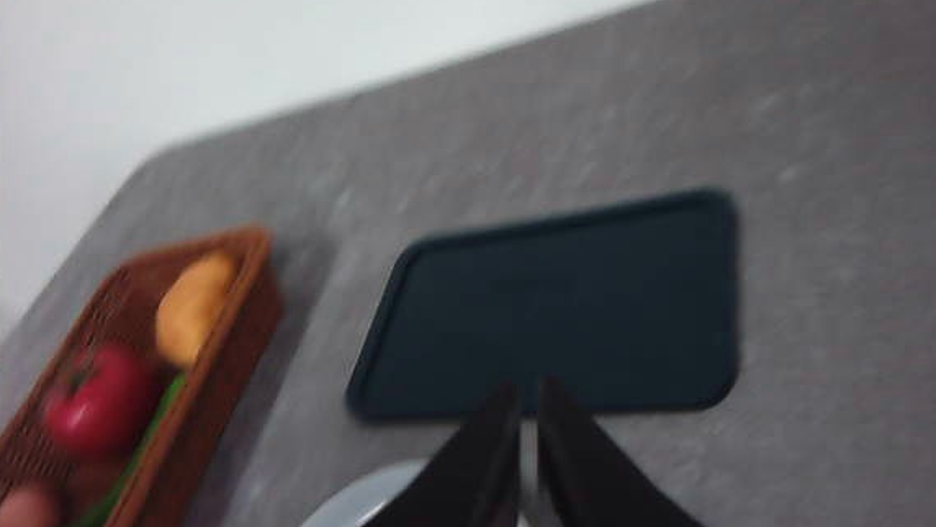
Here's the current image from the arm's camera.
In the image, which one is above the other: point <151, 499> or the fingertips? the fingertips
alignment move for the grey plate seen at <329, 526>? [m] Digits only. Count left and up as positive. 0.116, -0.253
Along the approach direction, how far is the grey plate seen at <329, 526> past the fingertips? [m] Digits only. 0.241
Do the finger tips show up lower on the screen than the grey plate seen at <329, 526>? no
